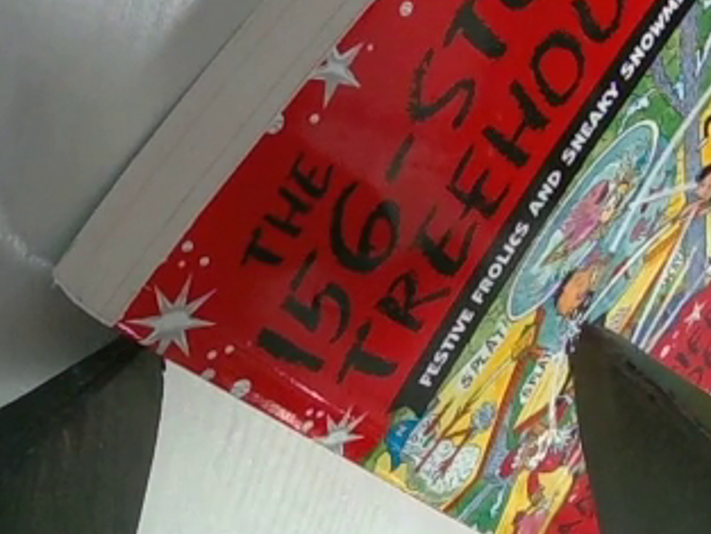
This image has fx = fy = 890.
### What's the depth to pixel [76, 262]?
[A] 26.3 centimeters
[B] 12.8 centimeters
B

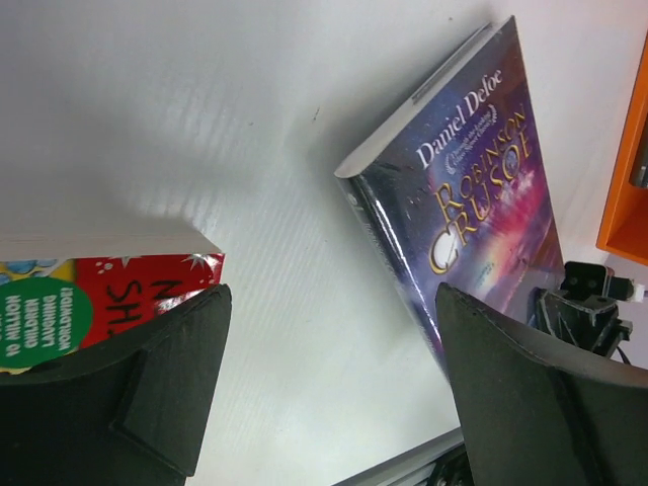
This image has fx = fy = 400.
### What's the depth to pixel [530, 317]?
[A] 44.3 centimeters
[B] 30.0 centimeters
B

